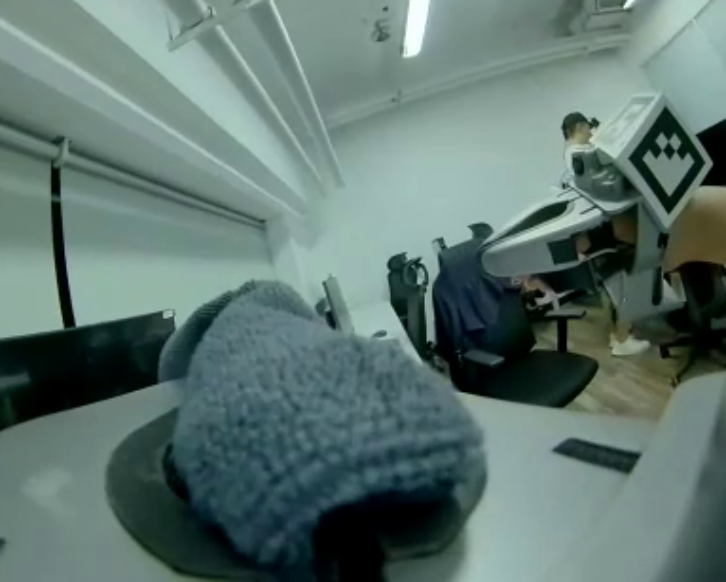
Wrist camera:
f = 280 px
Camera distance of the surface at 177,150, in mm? about 811 mm
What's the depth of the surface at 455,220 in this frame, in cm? about 290.2 cm
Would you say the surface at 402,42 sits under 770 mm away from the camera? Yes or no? no
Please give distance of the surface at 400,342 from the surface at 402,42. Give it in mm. about 2257 mm
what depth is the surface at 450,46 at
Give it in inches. about 96.3 in
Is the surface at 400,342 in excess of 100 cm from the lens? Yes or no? yes
